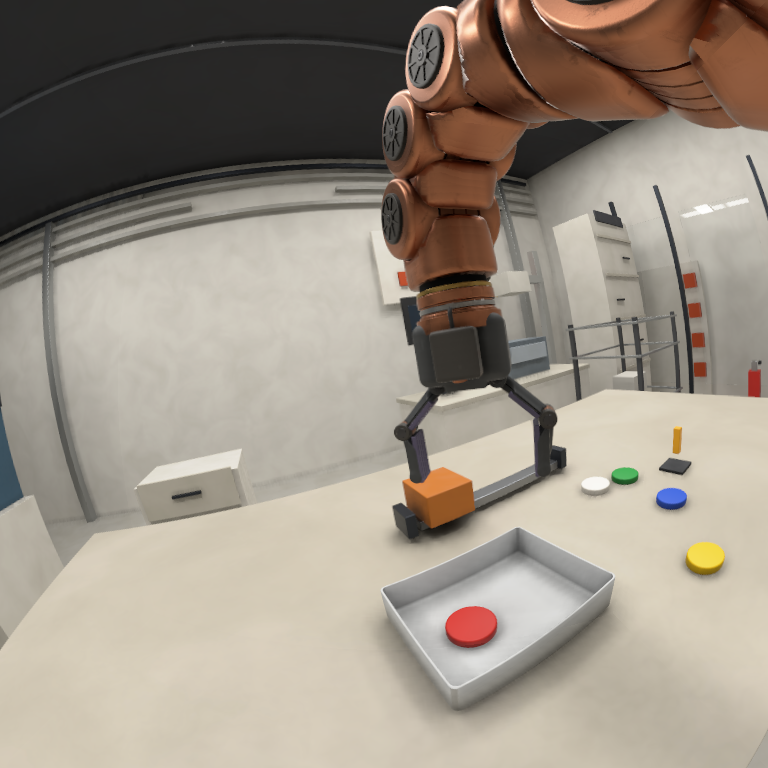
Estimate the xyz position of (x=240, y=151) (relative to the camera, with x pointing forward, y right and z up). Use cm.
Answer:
(274.1, -150.2, 243.4)

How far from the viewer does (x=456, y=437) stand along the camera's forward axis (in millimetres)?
2045

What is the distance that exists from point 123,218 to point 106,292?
2.628 ft

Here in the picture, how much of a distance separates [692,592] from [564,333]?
16.843 ft

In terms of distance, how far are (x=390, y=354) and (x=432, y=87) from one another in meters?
3.553

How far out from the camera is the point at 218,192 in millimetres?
2936

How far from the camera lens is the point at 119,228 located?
8.393ft

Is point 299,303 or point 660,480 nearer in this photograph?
point 660,480

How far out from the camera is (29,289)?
215.6cm

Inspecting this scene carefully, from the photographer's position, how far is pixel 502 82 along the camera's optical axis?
0.352ft

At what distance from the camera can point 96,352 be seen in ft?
8.399

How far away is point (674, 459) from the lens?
52.7 centimetres

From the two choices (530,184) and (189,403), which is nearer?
(189,403)

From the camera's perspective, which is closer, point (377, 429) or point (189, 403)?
point (189, 403)

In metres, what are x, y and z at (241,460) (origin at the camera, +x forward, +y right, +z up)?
(1.944, -0.886, -0.476)

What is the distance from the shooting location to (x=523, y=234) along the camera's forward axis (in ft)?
14.371

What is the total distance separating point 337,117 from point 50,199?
3248 mm

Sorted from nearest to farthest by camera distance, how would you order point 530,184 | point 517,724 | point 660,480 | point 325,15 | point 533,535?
point 517,724 → point 533,535 → point 660,480 → point 325,15 → point 530,184

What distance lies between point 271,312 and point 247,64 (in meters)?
2.353

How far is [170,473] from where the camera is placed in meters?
1.714

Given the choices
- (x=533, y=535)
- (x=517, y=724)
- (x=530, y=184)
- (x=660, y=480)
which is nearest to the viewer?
(x=517, y=724)

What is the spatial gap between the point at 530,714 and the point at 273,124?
12.425ft

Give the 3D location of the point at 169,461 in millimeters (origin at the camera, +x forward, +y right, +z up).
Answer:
(2881, -2162, -781)
